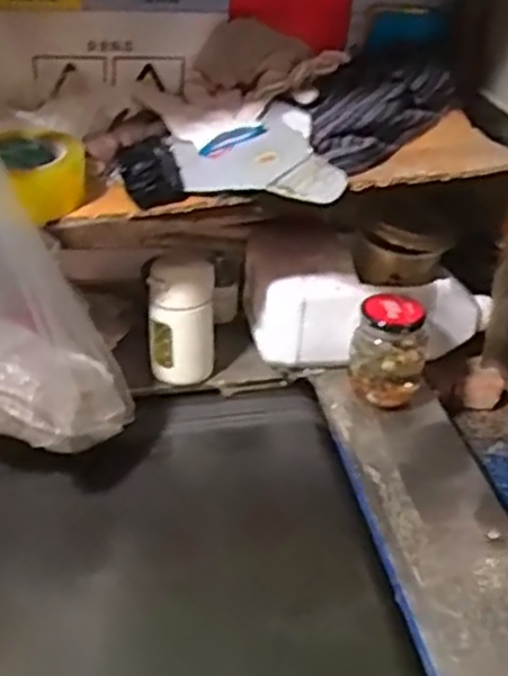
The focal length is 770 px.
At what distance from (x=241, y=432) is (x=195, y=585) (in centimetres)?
20.6

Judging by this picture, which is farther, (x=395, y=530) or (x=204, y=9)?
(x=204, y=9)

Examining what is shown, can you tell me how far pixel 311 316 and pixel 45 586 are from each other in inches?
16.51

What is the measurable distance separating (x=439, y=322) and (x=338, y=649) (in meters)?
0.43

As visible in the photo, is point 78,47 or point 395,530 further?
point 78,47

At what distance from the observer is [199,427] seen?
2.966 feet

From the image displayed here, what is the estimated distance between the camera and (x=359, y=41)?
965 mm

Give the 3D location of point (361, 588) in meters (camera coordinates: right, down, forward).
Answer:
(0.095, 0.228, 0.735)

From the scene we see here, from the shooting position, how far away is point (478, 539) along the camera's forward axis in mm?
764

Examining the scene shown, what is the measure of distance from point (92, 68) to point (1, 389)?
1.459 feet

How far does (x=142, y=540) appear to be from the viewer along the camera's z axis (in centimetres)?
79.1

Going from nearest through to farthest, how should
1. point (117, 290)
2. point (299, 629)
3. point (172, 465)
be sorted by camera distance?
1. point (299, 629)
2. point (172, 465)
3. point (117, 290)

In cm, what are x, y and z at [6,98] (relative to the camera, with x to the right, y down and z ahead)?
(-31.5, -30.5, 92.7)

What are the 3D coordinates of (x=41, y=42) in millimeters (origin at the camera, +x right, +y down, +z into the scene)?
(-261, -364, 894)

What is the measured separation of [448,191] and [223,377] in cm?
37.3

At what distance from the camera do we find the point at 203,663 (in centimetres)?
68.0

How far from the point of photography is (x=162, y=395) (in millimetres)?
931

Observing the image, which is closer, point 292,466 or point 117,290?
point 292,466

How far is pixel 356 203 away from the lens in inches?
40.61

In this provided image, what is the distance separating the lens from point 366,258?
3.041 feet

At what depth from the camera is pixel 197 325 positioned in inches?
35.70

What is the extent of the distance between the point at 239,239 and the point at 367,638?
1.774ft

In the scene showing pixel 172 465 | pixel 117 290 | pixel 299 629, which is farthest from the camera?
pixel 117 290
